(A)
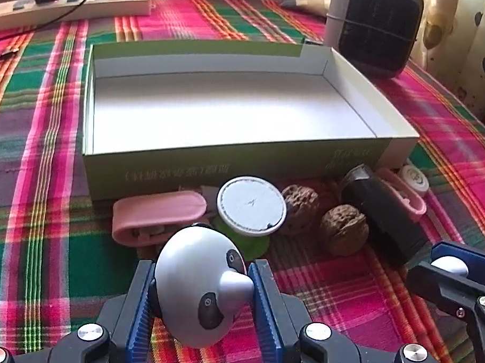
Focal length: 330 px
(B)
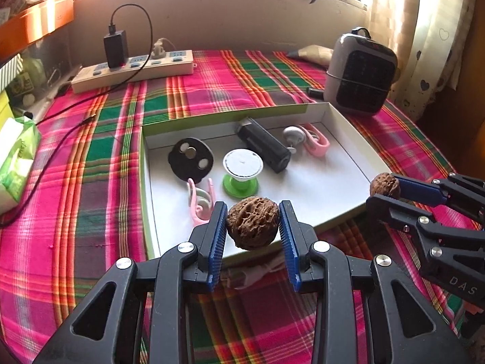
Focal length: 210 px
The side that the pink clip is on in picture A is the left.
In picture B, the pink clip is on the right.
